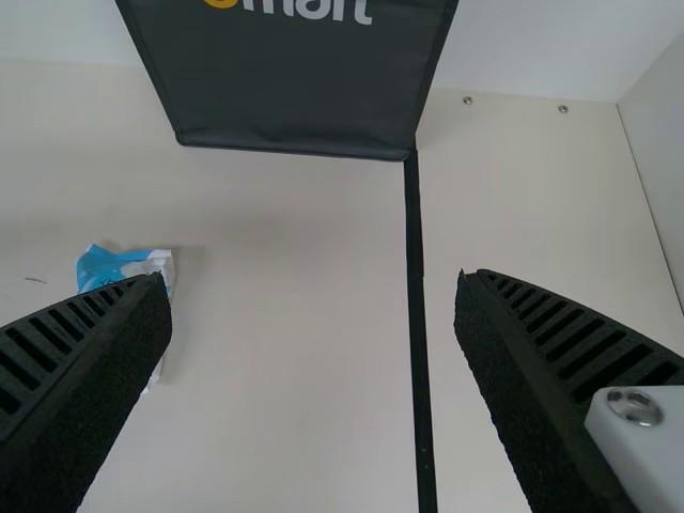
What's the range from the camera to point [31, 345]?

The estimated depth of point [31, 345] from the camera is 80 millimeters.

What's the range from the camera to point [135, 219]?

The estimated depth of point [135, 219] from the camera is 479 millimeters.

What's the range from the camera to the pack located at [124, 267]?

The estimated depth of the pack located at [124, 267] from the camera is 406 millimeters.

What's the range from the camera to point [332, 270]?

The estimated depth of point [332, 270] from the camera is 471 millimeters.

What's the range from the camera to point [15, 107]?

The estimated depth of point [15, 107] from the camera is 534 millimeters.

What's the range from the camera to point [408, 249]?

The estimated depth of point [408, 249] from the camera is 491 millimeters.

